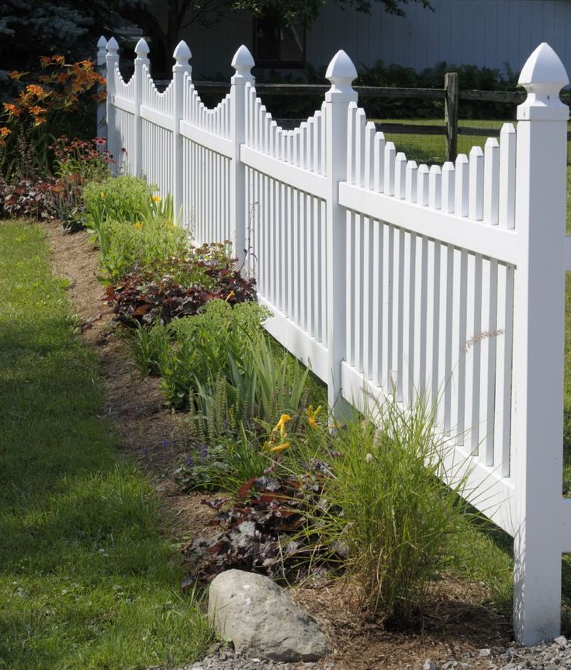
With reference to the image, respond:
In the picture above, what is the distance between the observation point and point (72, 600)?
11.1 feet

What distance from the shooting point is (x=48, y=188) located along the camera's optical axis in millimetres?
10695

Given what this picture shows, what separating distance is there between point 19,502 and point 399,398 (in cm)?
156

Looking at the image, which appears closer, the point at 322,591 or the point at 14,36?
the point at 322,591

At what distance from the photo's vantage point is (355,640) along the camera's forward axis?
10.3 ft

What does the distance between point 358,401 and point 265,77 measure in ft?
58.7

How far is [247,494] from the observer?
3.77 m

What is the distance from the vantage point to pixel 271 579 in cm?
332

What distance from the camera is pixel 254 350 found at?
4844 mm

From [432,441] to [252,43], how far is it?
20431mm

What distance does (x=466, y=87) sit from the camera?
22.0 m

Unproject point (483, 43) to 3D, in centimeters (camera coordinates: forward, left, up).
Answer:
(2325, -444, 654)

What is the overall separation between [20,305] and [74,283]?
2.82 feet

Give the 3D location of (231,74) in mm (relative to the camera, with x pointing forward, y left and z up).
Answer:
(21844, 1134, 5476)

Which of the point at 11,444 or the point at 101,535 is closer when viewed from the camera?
the point at 101,535

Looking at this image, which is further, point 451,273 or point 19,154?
point 19,154

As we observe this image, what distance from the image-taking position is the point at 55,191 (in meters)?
10.5

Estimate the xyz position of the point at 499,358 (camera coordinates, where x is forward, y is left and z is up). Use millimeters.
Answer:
(3217, -662, -73)

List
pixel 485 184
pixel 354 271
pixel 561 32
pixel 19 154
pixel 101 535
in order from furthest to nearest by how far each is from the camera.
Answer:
pixel 561 32
pixel 19 154
pixel 354 271
pixel 101 535
pixel 485 184

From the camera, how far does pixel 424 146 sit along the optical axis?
49.9 feet

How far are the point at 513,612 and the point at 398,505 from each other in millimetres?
534

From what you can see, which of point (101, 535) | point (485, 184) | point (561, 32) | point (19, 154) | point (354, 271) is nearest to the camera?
point (485, 184)

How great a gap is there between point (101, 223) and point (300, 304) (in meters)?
3.38
